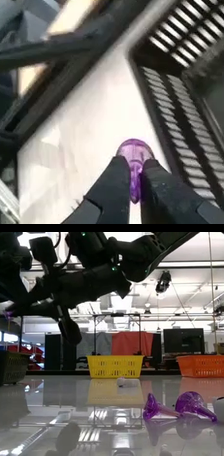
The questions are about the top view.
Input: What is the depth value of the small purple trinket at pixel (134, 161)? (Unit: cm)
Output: About 10.2 centimetres from the camera.
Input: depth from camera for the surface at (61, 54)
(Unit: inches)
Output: The depth is 14.3 inches.
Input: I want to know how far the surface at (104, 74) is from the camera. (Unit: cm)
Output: 37.0 centimetres, roughly.
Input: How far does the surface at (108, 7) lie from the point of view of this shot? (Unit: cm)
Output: Close to 36.6 centimetres.
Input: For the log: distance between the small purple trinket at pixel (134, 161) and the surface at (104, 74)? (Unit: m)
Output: Looks like 0.274 metres.
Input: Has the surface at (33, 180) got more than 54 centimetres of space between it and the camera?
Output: No
